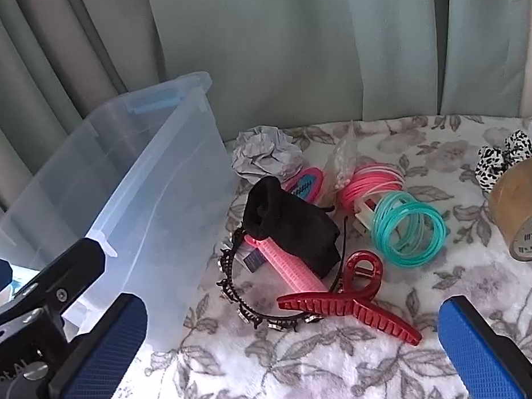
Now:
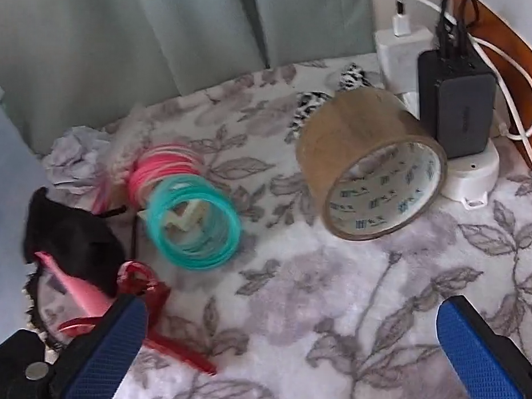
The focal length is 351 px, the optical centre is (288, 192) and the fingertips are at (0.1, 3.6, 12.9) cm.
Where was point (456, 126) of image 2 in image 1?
out of view
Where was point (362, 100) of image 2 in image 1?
out of view
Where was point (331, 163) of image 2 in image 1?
[524, 207]
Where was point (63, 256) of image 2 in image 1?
[293, 241]
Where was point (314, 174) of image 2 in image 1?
[509, 212]
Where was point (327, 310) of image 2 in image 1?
[498, 305]
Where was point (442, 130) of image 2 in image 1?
out of view
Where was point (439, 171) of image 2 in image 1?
out of view
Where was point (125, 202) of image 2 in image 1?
[335, 203]
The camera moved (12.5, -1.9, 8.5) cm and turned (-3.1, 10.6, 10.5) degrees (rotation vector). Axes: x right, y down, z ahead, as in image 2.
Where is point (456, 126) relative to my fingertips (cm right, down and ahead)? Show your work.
Match in image 1: out of view, so can't triangulate
Estimated depth ≈ 20.0 cm
Right of the camera ≈ 10.6 cm
Down from the camera ≈ -4.2 cm
From the fingertips = (right, down, depth) - fingertips = (10.6, -4.2, 20.0) - (0.1, 3.6, 12.9) = (10.5, -7.8, 7.1) cm
Between the fingers? no
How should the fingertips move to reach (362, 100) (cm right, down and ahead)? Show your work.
Match in image 1: out of view, so can't triangulate
Estimated depth ≈ 20.4 cm
Right of the camera ≈ 4.5 cm
Down from the camera ≈ -5.6 cm
From the fingertips = (right, down, depth) - fingertips = (4.5, -5.6, 20.4) - (0.1, 3.6, 12.9) = (4.4, -9.2, 7.5) cm
Between the fingers? no
